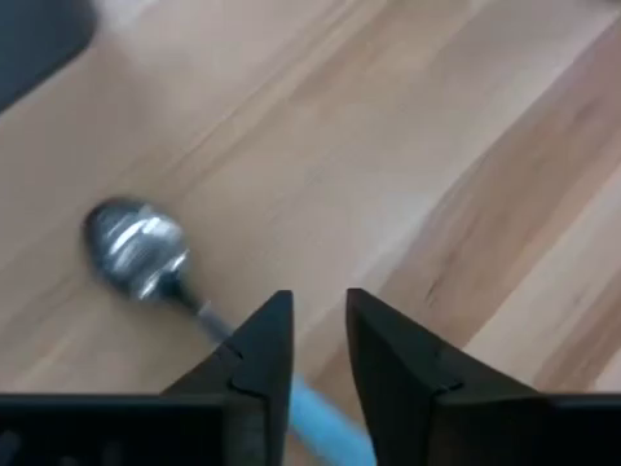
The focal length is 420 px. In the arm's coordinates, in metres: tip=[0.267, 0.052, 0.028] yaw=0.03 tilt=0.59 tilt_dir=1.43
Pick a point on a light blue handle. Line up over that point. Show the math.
Light blue handle: at (325, 422)
Where the gripper would land: (302, 317)
Error right in the image ≈ 0.007 m
Error up in the image ≈ -0.034 m
Image right, in the arm's axes = (cos(yaw), sin(yaw)) = (cos(0.03), sin(0.03)) = (1.000, 0.030)
Image up, in the arm's axes = (-sin(yaw), cos(yaw)) = (-0.030, 1.000)
Move = error right · image right + error up · image up = 0.007 · (1.000, 0.030) + (-0.034) · (-0.030, 1.000) = (0.008, -0.034) m
Goal = tip + move = (0.267, 0.052) + (0.008, -0.034) = (0.275, 0.018) m
Length of the move = √(0.008² + (-0.034)²) = 0.035 m
Lined up before the move (within 0.02 m)? 0.035 ≥ 0.02, so no
